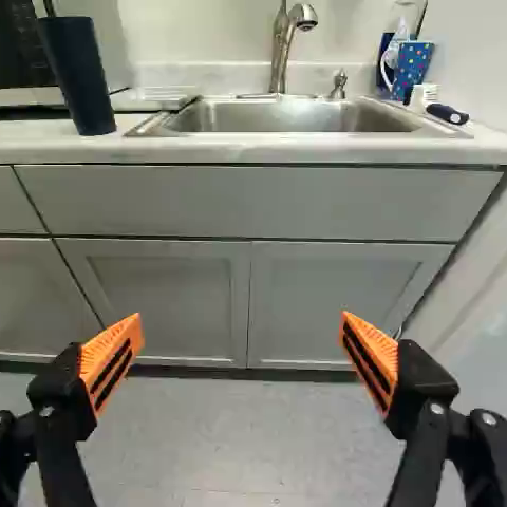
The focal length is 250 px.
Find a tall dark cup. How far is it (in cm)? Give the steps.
Location: (68, 36)
Edge pixels: (56, 79), (103, 69)
Apparent size = sqrt((103 - 56)^2 + (79 - 69)^2) = 48 px
Physical size ≈ 7.7 cm
Distance from the camera = focal length * physical size / apparent size = 250 * 7.7 / 48 = 40.1 cm
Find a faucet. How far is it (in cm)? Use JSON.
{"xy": [303, 18], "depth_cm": 54.0}
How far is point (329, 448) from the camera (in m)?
0.762
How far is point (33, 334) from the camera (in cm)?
81.1
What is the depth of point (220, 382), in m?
0.907
